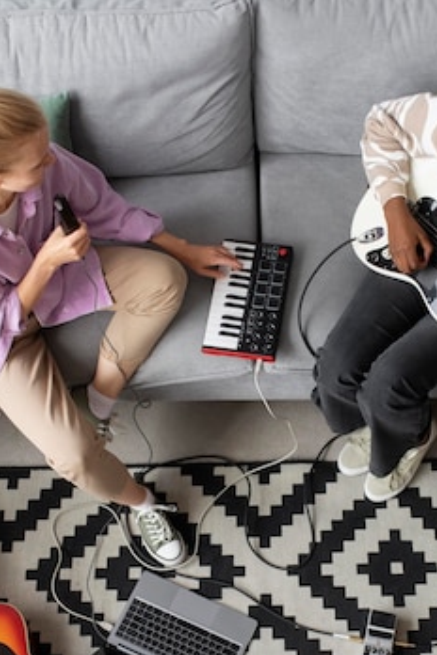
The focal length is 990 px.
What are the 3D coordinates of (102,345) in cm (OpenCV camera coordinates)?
(-25, 4, 220)

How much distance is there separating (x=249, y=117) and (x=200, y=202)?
0.74ft

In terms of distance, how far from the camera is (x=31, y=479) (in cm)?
249

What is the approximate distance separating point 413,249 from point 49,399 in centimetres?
83

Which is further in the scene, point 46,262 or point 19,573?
point 19,573

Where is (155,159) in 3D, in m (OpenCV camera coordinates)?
(-0.15, -0.39, 2.35)

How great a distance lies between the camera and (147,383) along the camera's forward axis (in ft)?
7.31

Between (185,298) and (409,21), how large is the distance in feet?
2.51

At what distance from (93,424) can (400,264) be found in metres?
0.78

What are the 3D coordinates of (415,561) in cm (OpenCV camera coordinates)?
(48, 57, 234)

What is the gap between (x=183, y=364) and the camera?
2.19 m

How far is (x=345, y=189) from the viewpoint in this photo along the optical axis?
92.7 inches

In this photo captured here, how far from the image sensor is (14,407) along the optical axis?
7.00 feet

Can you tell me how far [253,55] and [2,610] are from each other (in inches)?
54.3

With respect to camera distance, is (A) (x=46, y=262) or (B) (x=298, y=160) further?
(B) (x=298, y=160)

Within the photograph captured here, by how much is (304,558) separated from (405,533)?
257 millimetres

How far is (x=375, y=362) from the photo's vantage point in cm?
216

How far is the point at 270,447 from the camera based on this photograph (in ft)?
8.21

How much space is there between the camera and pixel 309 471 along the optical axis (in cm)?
247

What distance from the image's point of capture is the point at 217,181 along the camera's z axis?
7.87ft
